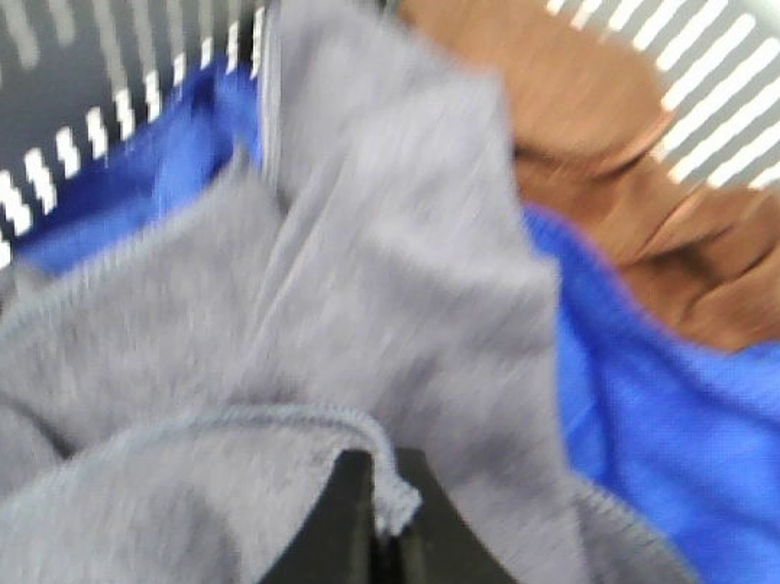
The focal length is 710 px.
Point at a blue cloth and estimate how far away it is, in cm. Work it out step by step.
Location: (155, 172)
Endpoints: (35, 225), (255, 100)
Size in pixels = sqrt((255 - 35)^2 + (225 - 100)^2) = 253 px
Real size: about 7.7 cm
Depth = focal length * real size / size in pixels = 710 * 7.7 / 253 = 21.6 cm
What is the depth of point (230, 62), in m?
0.222
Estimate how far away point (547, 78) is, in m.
0.232
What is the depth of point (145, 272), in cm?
18.1
